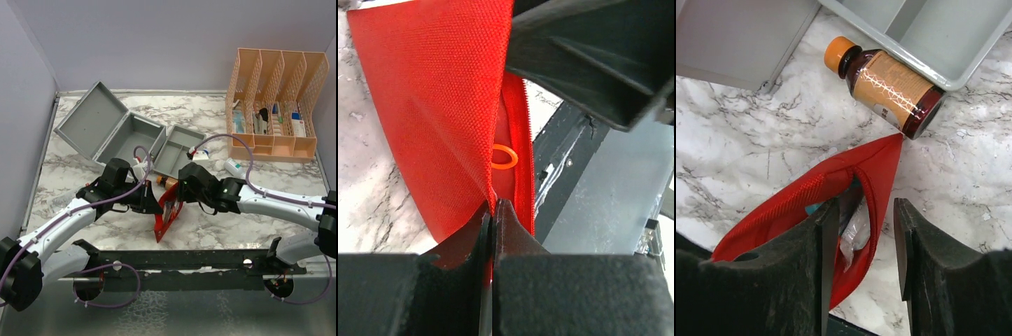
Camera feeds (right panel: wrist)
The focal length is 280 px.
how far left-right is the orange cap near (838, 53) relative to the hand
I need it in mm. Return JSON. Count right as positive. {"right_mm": -23}
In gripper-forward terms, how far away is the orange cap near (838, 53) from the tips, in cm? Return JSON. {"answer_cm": 12.6}
